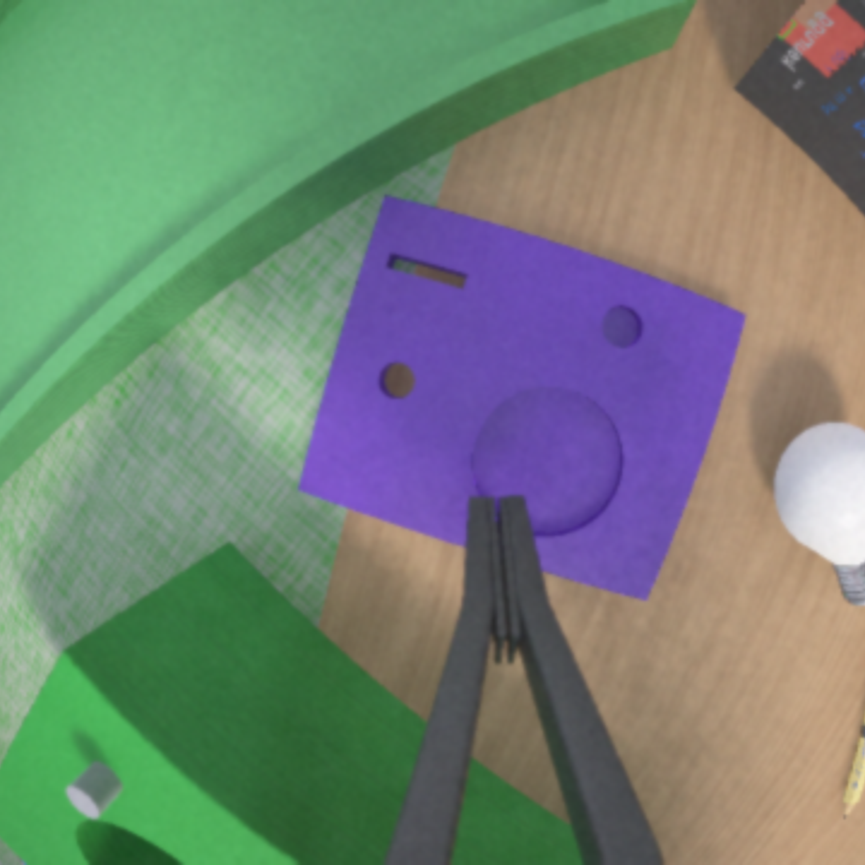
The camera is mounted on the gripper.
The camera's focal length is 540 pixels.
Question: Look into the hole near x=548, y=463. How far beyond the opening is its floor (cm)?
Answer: 0.4

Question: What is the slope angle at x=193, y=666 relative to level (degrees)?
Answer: 90

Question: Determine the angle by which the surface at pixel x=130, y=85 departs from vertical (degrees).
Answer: 90

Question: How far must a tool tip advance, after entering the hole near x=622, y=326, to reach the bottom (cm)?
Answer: 0.5

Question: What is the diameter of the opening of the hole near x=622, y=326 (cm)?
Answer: 1.1

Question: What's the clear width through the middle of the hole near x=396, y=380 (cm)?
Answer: 1.0

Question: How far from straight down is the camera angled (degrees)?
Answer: 10

